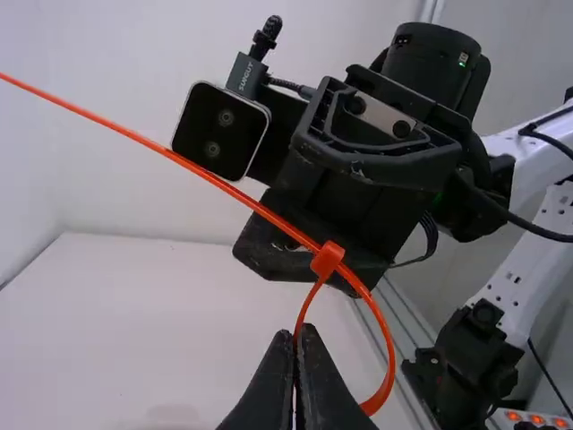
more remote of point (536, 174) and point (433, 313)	point (433, 313)
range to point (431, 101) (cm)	16
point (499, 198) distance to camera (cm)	25
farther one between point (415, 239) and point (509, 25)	point (415, 239)
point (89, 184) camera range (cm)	83
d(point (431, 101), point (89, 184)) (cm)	87
